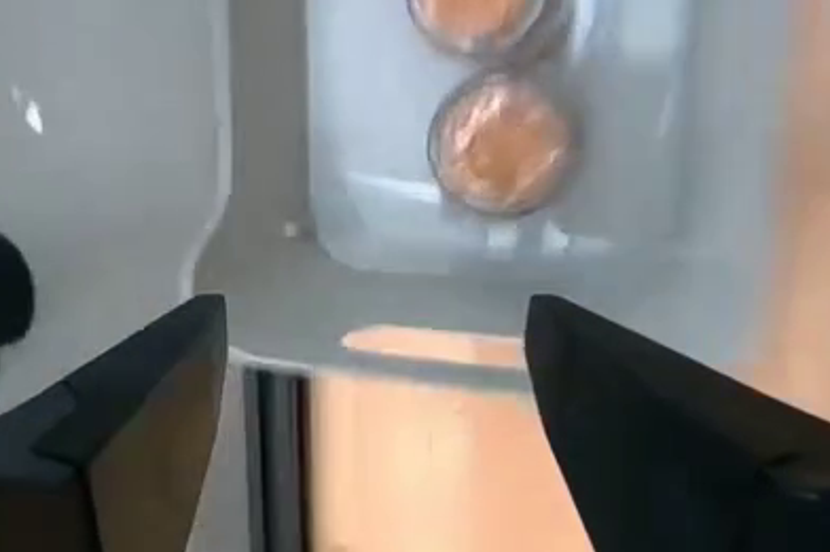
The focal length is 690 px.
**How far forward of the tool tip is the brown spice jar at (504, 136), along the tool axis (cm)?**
6.7 centimeters

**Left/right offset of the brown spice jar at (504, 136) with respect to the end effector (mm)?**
35 millimeters right

